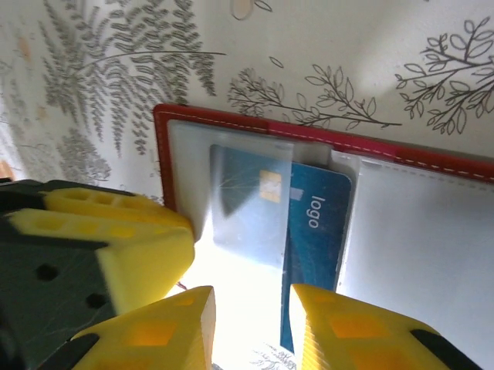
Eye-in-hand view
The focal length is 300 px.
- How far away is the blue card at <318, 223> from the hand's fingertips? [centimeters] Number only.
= 3.3
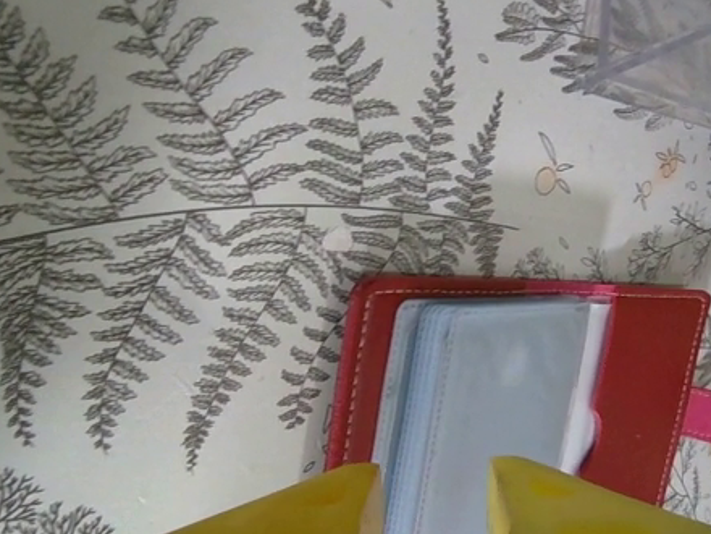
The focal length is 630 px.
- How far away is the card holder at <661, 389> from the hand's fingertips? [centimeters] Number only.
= 15.7
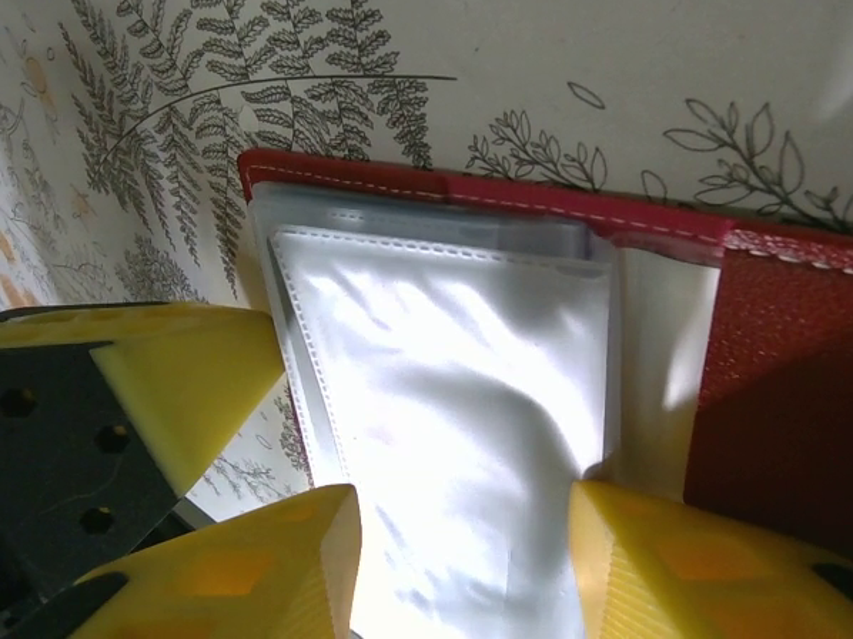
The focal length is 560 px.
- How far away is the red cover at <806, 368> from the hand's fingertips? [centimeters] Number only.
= 5.6
